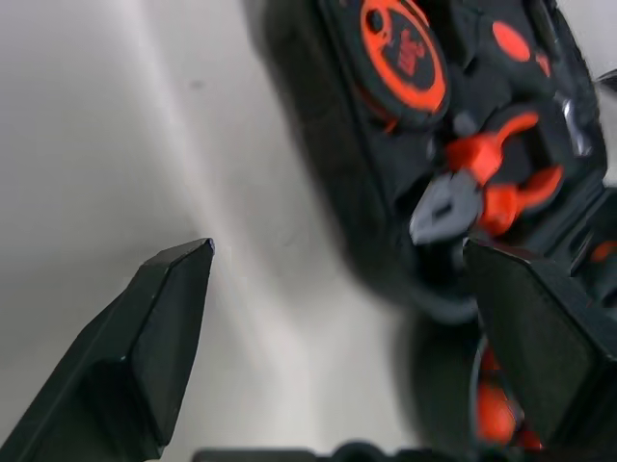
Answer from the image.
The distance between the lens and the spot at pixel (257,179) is 125 millimeters.
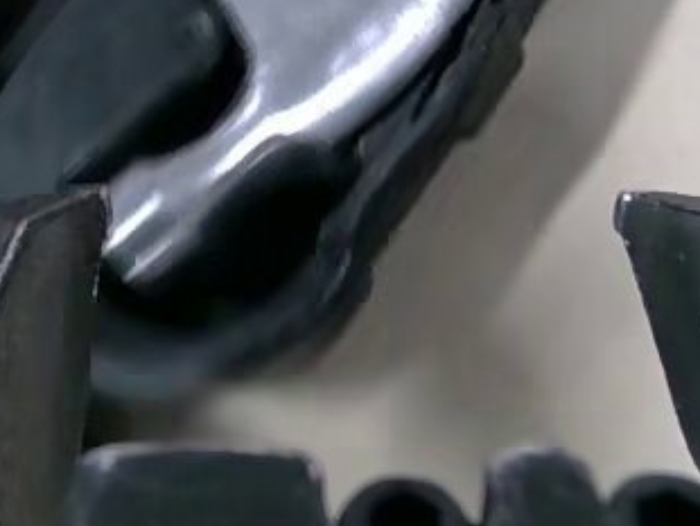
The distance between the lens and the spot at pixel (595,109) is 135 millimeters.
